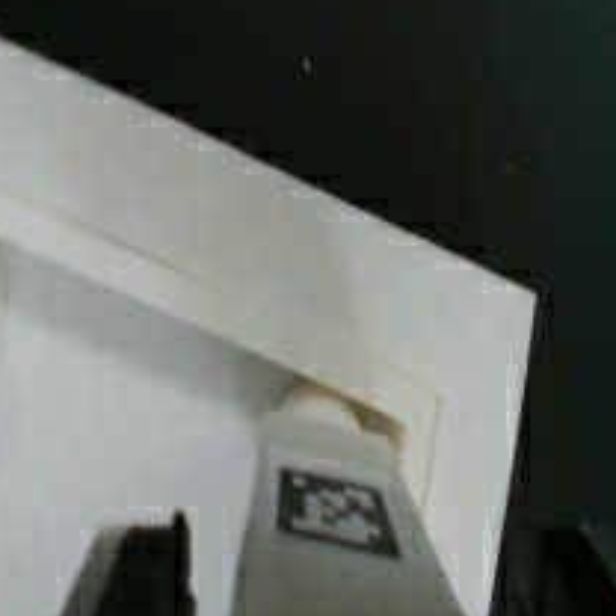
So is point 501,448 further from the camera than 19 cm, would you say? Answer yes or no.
No
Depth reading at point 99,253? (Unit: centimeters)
11.7 cm
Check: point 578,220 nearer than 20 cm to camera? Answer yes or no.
Yes
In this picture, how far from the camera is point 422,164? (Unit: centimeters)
14.5 cm
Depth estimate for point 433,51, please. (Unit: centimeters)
14.4 cm
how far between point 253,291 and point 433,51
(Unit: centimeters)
7.2 cm
